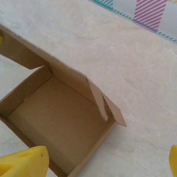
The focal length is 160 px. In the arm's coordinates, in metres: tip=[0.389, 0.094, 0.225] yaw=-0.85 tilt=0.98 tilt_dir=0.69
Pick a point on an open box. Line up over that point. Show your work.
Open box: pixel (57, 119)
Spot straight below the gripper: (103, 174)
Error right in the picture: about -0.097 m
Error up in the picture: about 0.104 m
Picture right, in the arm's axes = (cos(yaw), sin(yaw)) = (cos(-0.85), sin(-0.85)) = (0.660, -0.751)
Picture up, in the arm's axes = (-sin(yaw), cos(yaw)) = (0.751, 0.660)
Move = error right * picture right + error up * picture up = -0.097 * (0.660, -0.751) + 0.104 * (0.751, 0.660) = (0.014, 0.141) m
New position = tip + move = (0.389, 0.094) + (0.014, 0.141) = (0.403, 0.235) m
Distance to move = sqrt(0.014^2 + 0.141^2) = 0.142 m
Already lined up (within 0.02 m)? 0.142 >= 0.02, so no
